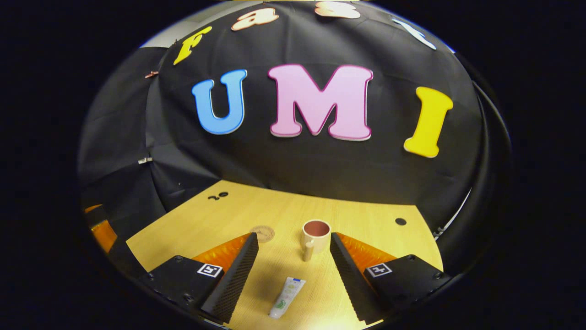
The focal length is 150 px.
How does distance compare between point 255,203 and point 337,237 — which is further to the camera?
point 255,203

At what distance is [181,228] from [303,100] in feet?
2.43

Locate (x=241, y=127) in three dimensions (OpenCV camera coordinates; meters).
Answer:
(-0.226, -0.202, 0.576)

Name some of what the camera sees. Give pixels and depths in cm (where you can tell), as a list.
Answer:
- coaster [262, 233]: 45.4 cm
- beige cup [315, 233]
- white toothpaste tube [287, 298]

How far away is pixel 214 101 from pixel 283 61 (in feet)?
1.15

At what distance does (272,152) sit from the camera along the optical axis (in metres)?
0.61

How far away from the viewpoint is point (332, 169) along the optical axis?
0.58m

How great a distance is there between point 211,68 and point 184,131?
41.7 cm

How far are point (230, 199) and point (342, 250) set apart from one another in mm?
683

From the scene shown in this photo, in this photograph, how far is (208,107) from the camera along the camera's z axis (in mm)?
529

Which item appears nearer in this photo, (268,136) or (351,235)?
(351,235)

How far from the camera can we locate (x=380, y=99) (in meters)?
0.39

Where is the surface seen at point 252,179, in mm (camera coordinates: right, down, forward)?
(-223, 63, 754)

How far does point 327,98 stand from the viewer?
1.447 ft

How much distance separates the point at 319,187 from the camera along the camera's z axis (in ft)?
2.15

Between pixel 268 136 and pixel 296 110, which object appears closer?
pixel 296 110

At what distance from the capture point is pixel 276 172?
2.192 ft

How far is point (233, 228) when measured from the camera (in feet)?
1.54
